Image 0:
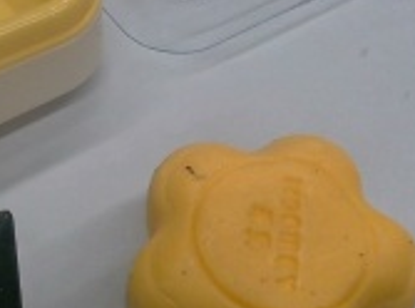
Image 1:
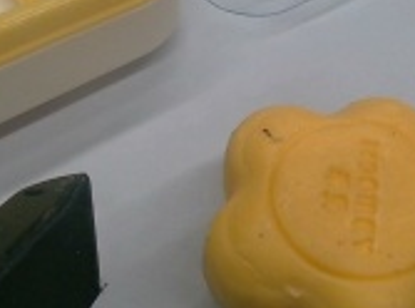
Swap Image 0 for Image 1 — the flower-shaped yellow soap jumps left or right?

Right

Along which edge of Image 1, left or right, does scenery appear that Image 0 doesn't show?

Left

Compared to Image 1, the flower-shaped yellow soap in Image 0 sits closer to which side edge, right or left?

Left

